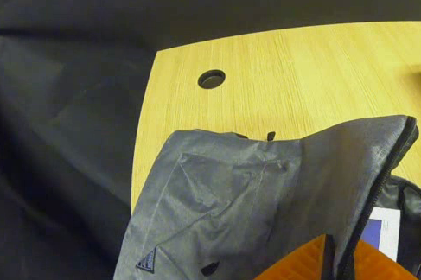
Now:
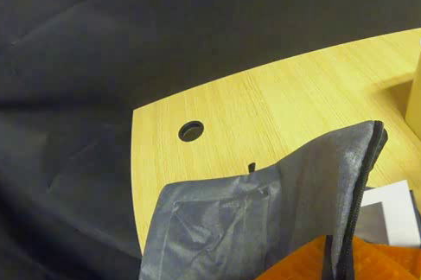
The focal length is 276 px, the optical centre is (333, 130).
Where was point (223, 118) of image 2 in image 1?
[247, 73]
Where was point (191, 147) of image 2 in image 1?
[208, 95]
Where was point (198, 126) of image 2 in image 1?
[219, 76]
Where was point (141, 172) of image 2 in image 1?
[151, 114]
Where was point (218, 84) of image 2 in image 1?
[248, 38]
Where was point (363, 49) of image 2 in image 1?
[402, 32]
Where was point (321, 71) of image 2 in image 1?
[356, 44]
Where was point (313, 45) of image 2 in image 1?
[353, 18]
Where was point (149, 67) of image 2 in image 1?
[182, 13]
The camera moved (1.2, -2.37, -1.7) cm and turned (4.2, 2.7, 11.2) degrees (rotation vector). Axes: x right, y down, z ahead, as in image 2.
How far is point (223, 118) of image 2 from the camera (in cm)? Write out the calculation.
Same point in image 1: (247, 73)
Lens distortion: too large to triangulate
Depth by eye ≈ 54.0 cm
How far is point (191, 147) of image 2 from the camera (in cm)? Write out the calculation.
Same point in image 1: (208, 95)
Lens distortion: too large to triangulate
Depth by eye ≈ 49.0 cm
